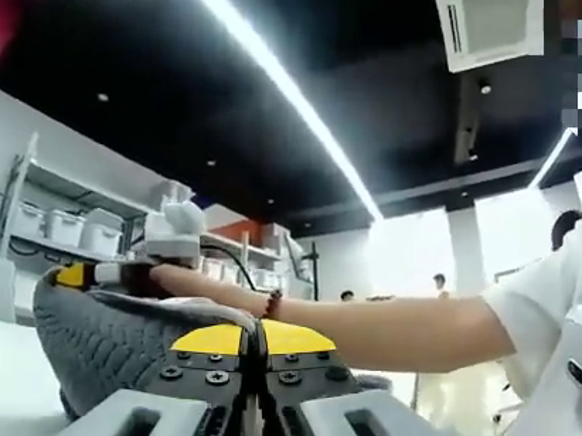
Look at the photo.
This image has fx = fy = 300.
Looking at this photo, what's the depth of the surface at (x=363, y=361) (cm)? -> 26.1 cm
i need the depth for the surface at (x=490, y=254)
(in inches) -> 178.0 in
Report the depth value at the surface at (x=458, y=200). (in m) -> 4.972 m
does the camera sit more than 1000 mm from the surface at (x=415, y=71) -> yes
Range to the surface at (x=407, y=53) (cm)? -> 204.3 cm
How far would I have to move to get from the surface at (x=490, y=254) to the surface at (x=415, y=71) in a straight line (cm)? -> 391.3 cm
